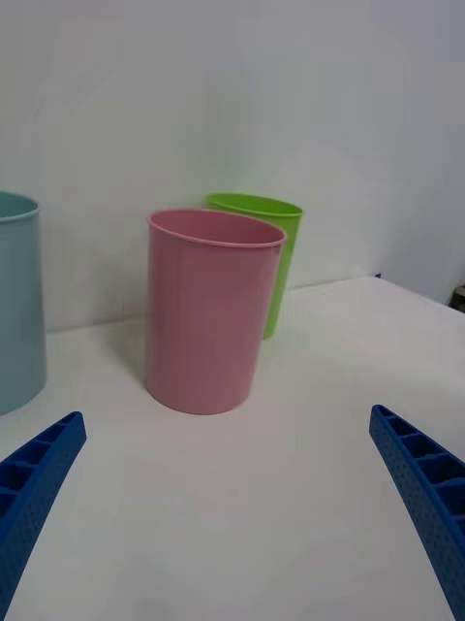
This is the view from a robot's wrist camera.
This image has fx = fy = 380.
**Question:** how far between the spot at pixel (x=274, y=259) and the spot at pixel (x=304, y=324)
(Unit: centimetres) Return JSON.
**Answer:** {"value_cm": 36.2}

**Question:** Can you tell me whether the spot at pixel (x=128, y=389) or the spot at pixel (x=128, y=330) is closer to the camera? Return JSON.
**Answer:** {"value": "spot at pixel (x=128, y=389)"}

**Question:** Depth reading at the spot at pixel (x=365, y=523)? (Unit: centimetres) Return JSON.
**Answer:** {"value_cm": 35.0}

